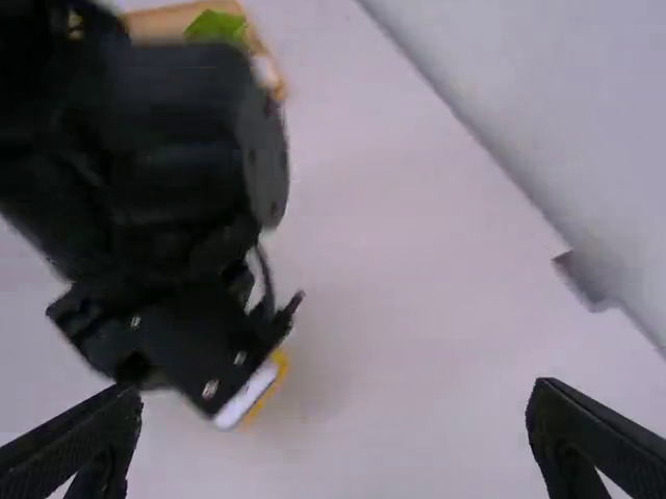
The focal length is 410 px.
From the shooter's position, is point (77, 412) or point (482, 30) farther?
point (482, 30)

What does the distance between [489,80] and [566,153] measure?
0.452 feet

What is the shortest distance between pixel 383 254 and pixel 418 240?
0.138ft

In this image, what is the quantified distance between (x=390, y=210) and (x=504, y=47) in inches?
9.00

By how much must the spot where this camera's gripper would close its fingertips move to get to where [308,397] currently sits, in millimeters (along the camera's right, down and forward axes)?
(-22, 84, 244)

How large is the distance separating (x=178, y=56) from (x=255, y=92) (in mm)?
27

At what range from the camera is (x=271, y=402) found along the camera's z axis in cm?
33.6

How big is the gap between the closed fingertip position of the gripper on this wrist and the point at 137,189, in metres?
0.098

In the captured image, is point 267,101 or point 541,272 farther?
point 541,272

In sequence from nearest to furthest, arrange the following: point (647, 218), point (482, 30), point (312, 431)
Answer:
point (312, 431) → point (647, 218) → point (482, 30)

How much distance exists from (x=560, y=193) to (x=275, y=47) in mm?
437

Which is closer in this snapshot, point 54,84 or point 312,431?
point 54,84

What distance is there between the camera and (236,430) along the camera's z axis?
1.059 ft

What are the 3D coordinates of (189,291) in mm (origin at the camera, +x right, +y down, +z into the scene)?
(-76, 20, 214)

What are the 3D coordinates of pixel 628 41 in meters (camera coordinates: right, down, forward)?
(0.246, -0.179, 0.338)

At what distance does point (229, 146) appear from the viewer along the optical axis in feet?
0.420

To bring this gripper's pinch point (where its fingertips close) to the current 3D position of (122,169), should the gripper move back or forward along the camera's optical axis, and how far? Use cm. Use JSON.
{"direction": "forward", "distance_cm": 4.0}

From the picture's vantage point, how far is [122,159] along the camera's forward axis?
133 mm

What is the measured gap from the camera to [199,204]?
0.456 ft

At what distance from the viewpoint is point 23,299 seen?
37.3 centimetres

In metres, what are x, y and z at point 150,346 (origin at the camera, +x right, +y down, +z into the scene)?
(-0.090, 0.045, 0.199)

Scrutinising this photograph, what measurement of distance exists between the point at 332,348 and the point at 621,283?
0.302 meters

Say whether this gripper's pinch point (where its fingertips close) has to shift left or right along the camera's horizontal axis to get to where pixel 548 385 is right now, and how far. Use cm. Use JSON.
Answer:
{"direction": "right", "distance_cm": 4.6}

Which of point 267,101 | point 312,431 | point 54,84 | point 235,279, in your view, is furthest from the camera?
point 312,431

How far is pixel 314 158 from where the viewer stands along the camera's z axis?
0.481m

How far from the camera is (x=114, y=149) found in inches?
5.15

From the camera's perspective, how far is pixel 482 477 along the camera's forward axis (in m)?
0.313
